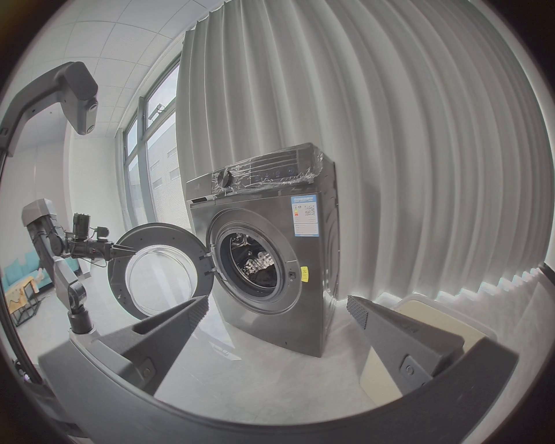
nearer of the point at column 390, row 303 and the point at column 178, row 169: the point at column 390, row 303
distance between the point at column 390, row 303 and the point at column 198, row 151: 172.0 centimeters
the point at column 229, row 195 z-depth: 48.5 centimeters
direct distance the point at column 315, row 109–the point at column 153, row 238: 98.6 centimeters
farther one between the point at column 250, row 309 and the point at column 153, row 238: the point at column 250, row 309
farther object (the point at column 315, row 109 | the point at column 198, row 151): the point at column 198, row 151
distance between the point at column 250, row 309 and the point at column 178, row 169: 177.2 centimeters
